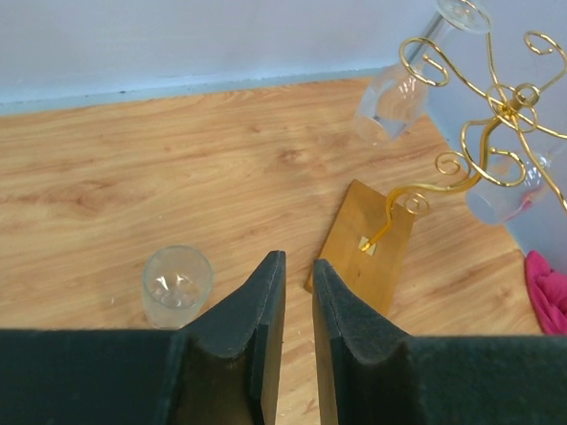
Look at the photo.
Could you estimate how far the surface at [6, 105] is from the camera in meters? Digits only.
0.567
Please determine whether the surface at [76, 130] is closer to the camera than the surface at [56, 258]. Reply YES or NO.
NO.
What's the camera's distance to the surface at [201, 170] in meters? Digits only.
0.613
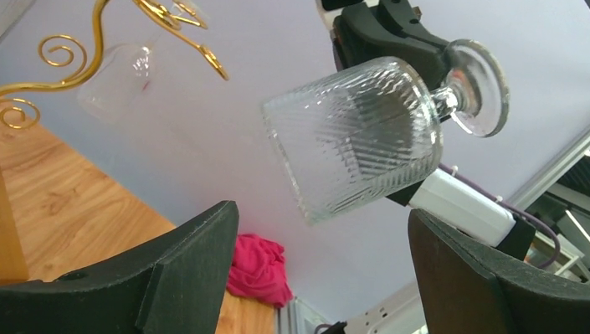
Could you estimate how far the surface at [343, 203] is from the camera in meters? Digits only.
0.165
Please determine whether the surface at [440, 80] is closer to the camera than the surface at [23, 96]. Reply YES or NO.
YES.
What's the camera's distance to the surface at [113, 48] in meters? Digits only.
0.704
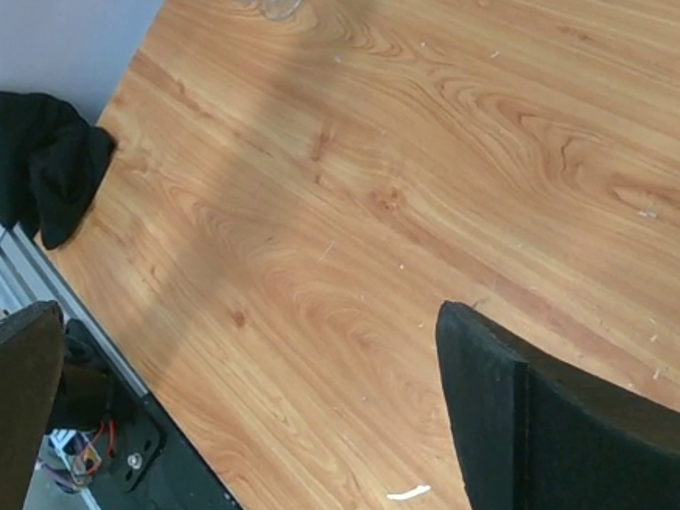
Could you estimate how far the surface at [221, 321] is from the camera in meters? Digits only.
0.599
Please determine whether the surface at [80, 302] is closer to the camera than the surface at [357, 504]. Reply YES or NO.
NO.
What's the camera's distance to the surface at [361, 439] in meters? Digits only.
0.502
